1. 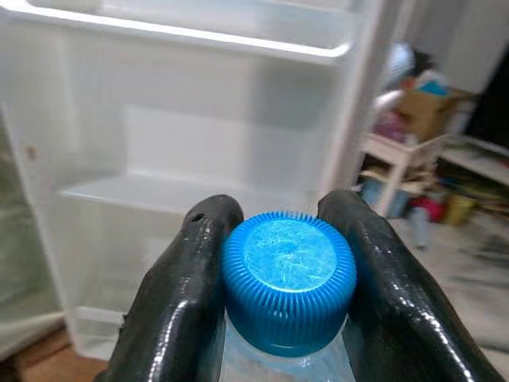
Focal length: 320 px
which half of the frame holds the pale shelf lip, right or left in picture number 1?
left
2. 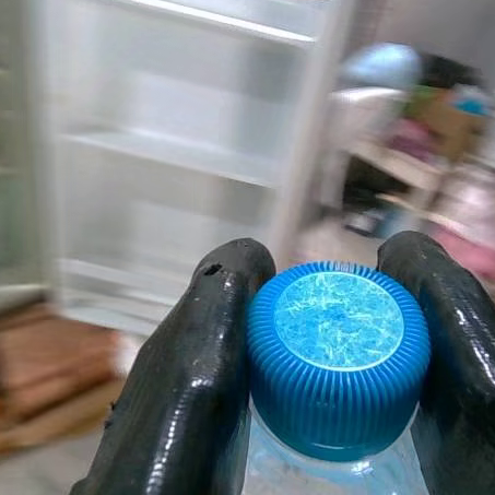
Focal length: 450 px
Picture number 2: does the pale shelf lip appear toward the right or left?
left
